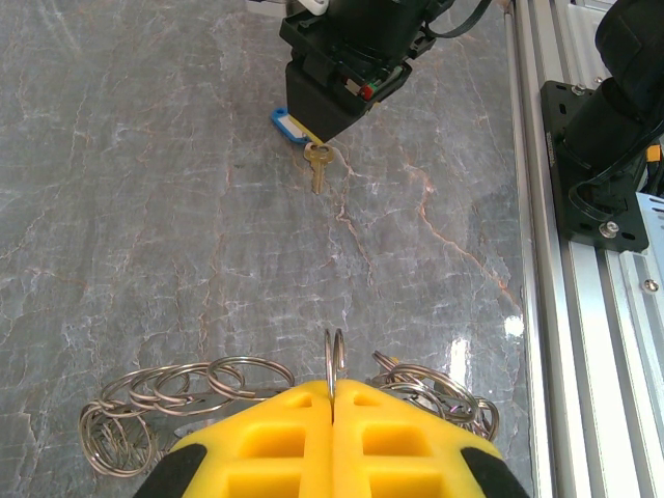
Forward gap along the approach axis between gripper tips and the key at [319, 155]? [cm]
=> 26.0 centimetres
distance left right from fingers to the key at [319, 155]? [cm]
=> Left 1.2 centimetres
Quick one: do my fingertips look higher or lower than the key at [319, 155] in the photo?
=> Lower
